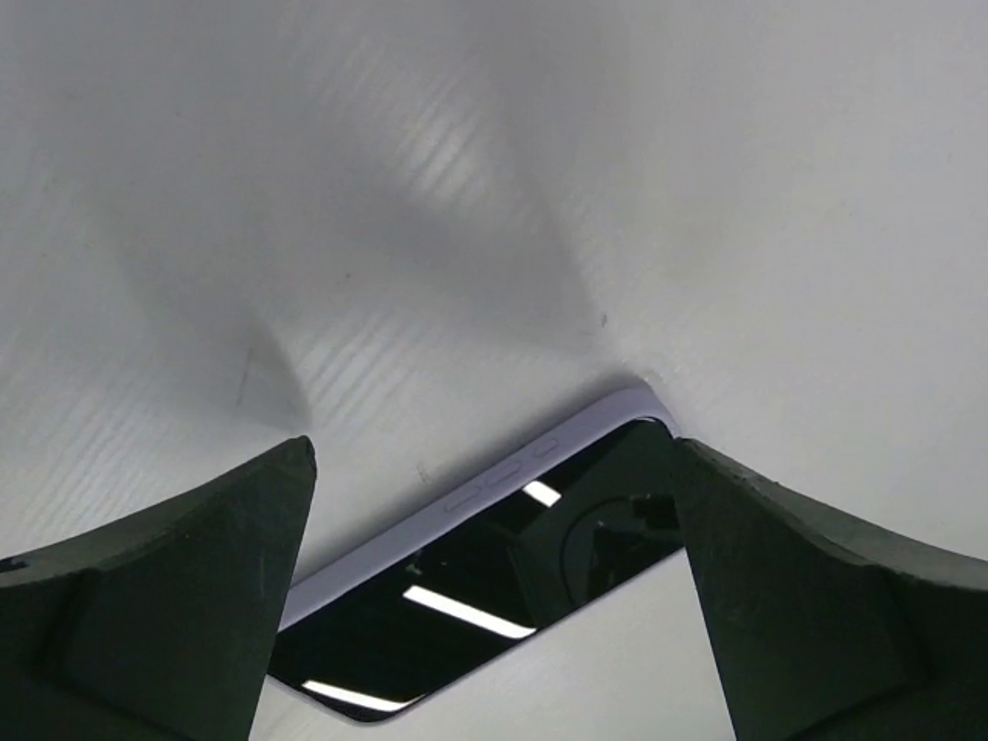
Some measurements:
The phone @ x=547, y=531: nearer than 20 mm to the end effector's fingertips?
nope
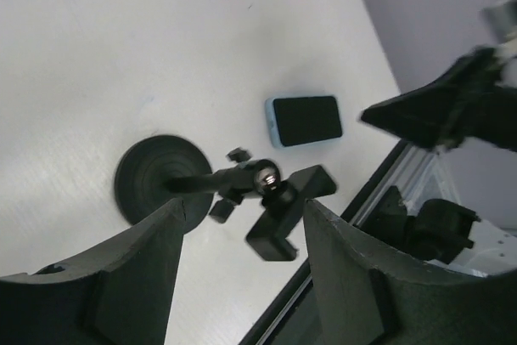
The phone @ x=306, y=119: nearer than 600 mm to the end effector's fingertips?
yep
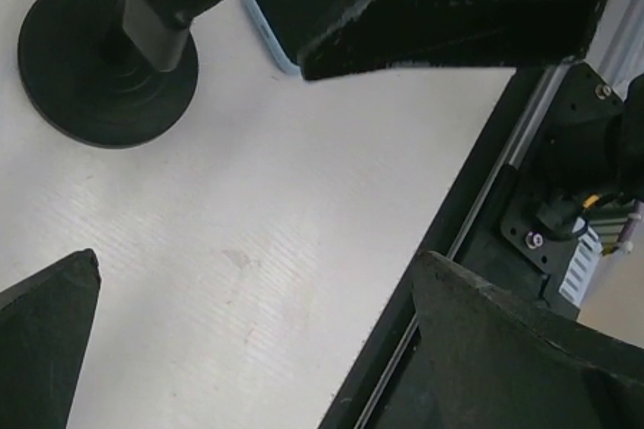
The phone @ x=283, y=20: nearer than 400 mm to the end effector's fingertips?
yep
